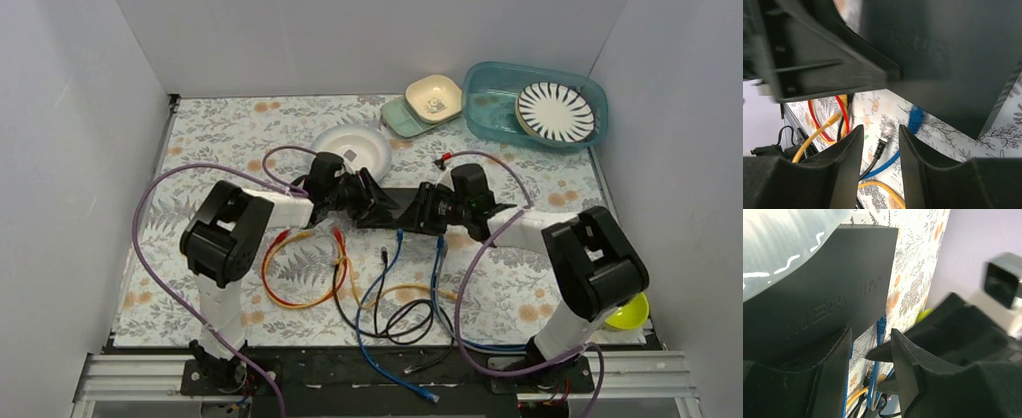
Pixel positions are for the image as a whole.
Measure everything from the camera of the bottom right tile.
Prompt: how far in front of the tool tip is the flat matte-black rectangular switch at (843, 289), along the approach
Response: around 12 millimeters

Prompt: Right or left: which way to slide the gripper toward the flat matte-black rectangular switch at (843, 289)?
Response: left

